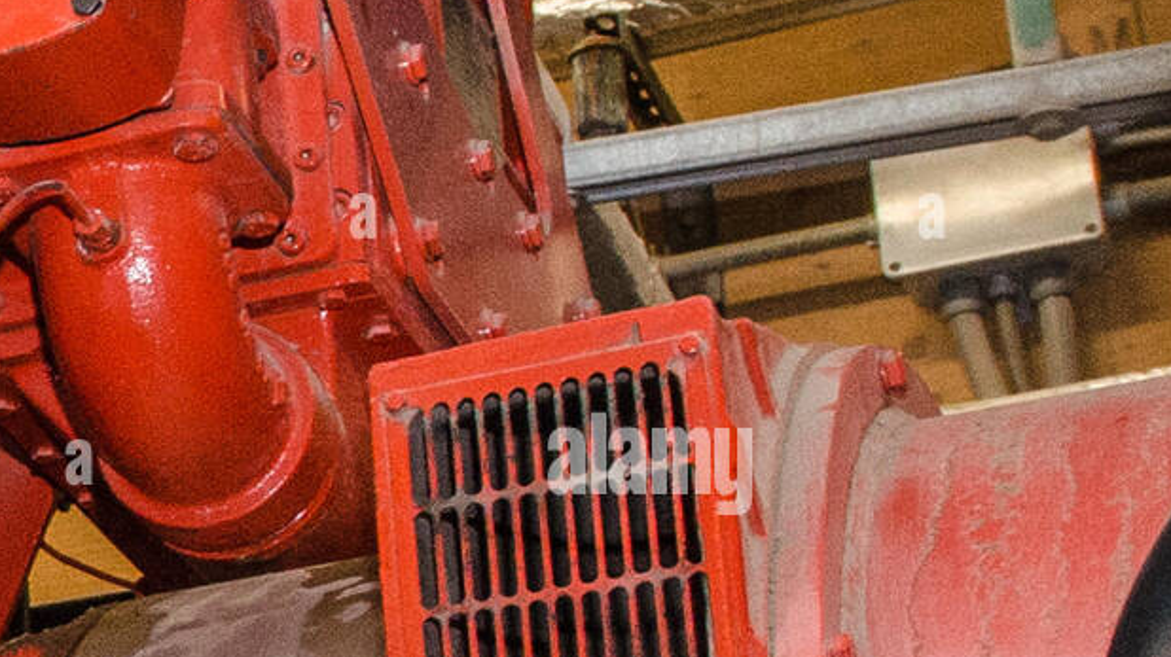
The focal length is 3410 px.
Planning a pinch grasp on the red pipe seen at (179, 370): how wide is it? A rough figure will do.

15 cm

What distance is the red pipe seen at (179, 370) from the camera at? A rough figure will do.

247 cm

